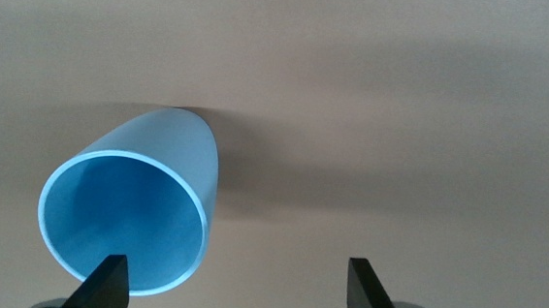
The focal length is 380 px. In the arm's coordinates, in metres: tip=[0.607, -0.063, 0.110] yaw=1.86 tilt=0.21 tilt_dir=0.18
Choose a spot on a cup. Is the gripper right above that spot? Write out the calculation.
Cup: at (138, 205)
Where the gripper would land: (252, 163)
Gap right in the image: about -0.070 m
Gap up in the image: about -0.011 m
Image right, in the arm's axes = (cos(yaw), sin(yaw)) = (cos(1.86), sin(1.86)) = (-0.285, 0.958)
Image up, in the arm's axes = (-sin(yaw), cos(yaw)) = (-0.958, -0.285)
Move = gap right * image right + gap up * image up = -0.070 * (-0.285, 0.958) + (-0.011) * (-0.958, -0.285) = (0.030, -0.064) m
New position = tip + move = (0.607, -0.063) + (0.030, -0.064) = (0.637, -0.127) m
Distance to move = sqrt(0.030^2 + (-0.064)^2) = 0.071 m
Lined up (within 0.02 m)? 0.071 >= 0.02, so no
